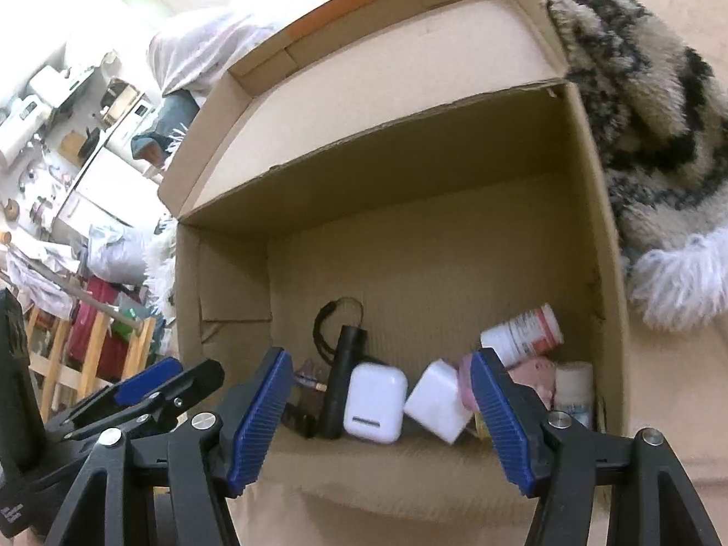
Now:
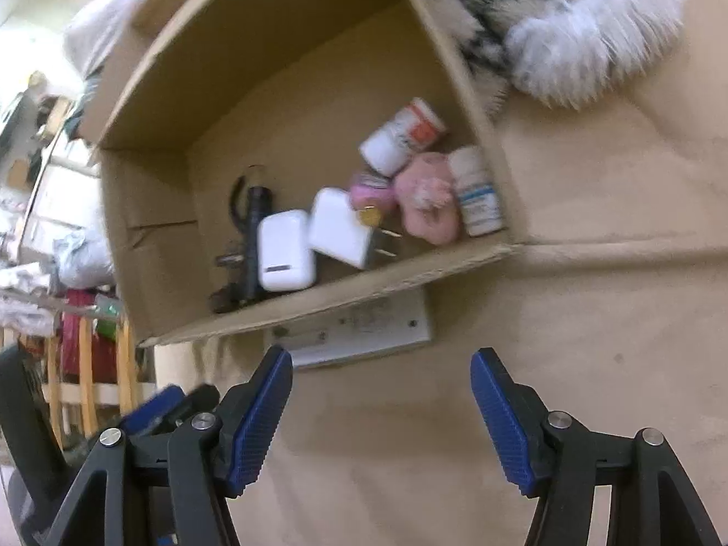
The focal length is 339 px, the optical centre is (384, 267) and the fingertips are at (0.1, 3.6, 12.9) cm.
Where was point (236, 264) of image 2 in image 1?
[313, 391]
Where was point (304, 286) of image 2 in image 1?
[386, 441]
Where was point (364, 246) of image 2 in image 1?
[460, 428]
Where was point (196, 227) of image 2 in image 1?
[268, 326]
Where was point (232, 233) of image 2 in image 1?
[311, 353]
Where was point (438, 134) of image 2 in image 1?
[554, 345]
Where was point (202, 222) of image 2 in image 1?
[275, 323]
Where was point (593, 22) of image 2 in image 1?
[718, 270]
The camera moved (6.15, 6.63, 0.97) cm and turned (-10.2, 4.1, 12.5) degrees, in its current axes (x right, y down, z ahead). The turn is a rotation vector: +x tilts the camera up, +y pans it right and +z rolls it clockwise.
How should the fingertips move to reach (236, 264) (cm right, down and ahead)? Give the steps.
Match in image 1: (313, 391)
Lens distortion: too large to triangulate
Depth by eye ≈ 25.8 cm
Right of the camera ≈ -12.0 cm
Down from the camera ≈ -0.2 cm
Offset = (right, down, depth) - fingertips = (-12.0, -0.2, 25.8) - (0.1, 3.6, 12.9) = (-12.1, -3.8, 12.9) cm
Between the fingers? no
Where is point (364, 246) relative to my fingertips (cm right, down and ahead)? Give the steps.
Match in image 1: (460, 428)
Lens distortion: too large to triangulate
Depth by eye ≈ 19.8 cm
Right of the camera = (x - centre x) × depth / focal length = (364 - 384) × 19.8 / 339 = -1.2 cm
Down from the camera = (y - centre y) × depth / focal length = (246 - 267) × 19.8 / 339 = -1.2 cm
Offset = (right, down, depth) - fingertips = (-1.2, -1.2, 19.8) - (0.1, 3.6, 12.9) = (-1.3, -4.8, 6.9) cm
Between the fingers? no
